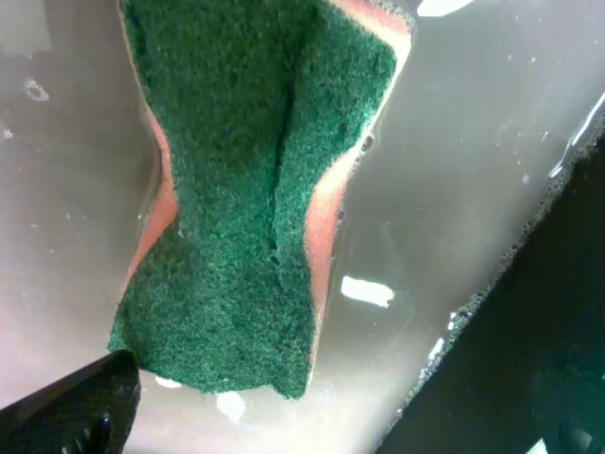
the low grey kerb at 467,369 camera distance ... not found
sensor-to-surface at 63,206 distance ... 11 centimeters
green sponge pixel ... 250,189
